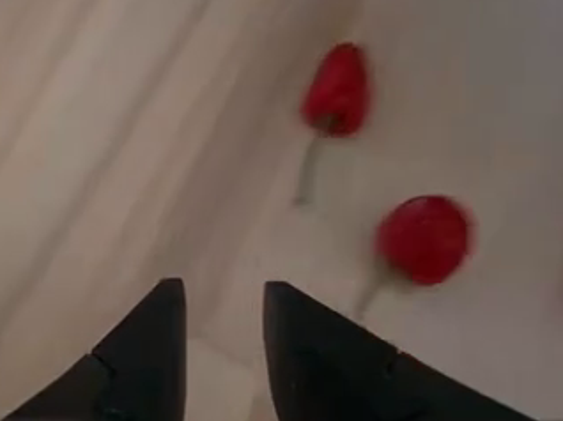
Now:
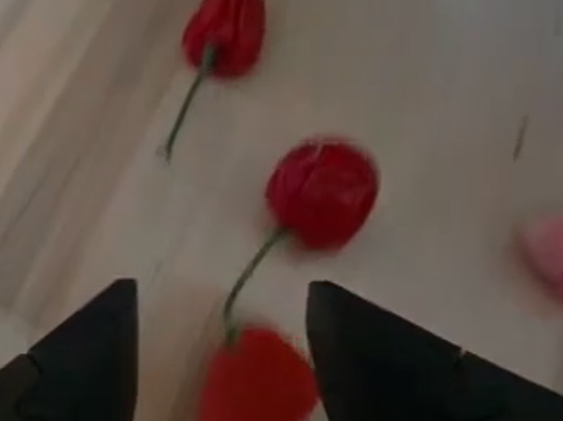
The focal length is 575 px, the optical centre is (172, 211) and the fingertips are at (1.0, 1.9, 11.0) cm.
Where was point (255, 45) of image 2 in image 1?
[365, 111]
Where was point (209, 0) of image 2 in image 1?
[324, 75]
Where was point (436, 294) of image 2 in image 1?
[515, 323]
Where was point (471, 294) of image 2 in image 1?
[544, 324]
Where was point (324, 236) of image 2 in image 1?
[426, 273]
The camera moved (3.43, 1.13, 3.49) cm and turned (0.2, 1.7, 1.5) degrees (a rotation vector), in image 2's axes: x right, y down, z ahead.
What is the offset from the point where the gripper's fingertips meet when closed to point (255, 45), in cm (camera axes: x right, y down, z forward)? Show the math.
Match in image 1: (365, 111)
Lens distortion: small
With the camera's turn undone = (365, 111) rotated by (-0.2, -1.7, -1.5) degrees = (343, 109)
Parallax in x = 343 - 255 = 88 px
Pixels from centre = 343 - 172 = 171 px
Depth = (focal length · move right - pixels from centre · move ahead) / parallax = (575 · 3.43 - 171 · 3.49) / 88 = (1972.25 - 596.79) / 88 = 1375.46 / 88 = 15.6 cm
Right of the camera = (x - centre x) · depth / focal length = (255 - 172) · 15.6 / 575 = 2.3 cm
Down from the camera = (y - centre y) · depth / focal length = (45 - 211) · 15.6 / 575 = -4.5 cm
From the fingertips = (right, down, depth) - fingertips = (2.3, -4.5, 15.6) - (1.0, 1.9, 11.0) = (1.3, -6.4, 4.6) cm
Would closing now pinch that exact spot? no
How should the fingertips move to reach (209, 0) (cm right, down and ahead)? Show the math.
Match in image 1: (324, 75)
Lens distortion: small
With the camera's turn undone = (324, 75) rotated by (-0.2, -1.7, -1.5) degrees = (302, 74)
Parallax in x = 302 - 209 = 93 px
Pixels from centre = 302 - 172 = 130 px
Depth = (focal length · move right - pixels from centre · move ahead) / parallax = (575 · 3.43 - 130 · 3.49) / 93 = (1972.25 - 453.7) / 93 = 1518.55 / 93 = 16.3 cm
Right of the camera = (x - centre x) · depth / focal length = (209 - 172) · 16.3 / 575 = 1.0 cm
Down from the camera = (y - centre y) · depth / focal length = (0 - 211) · 16.3 / 575 = -6.0 cm
From the fingertips = (right, down, depth) - fingertips = (1.0, -6.0, 16.3) - (1.0, 1.9, 11.0) = (0.0, -7.9, 5.3) cm
Would closing now pinch that exact spot? no
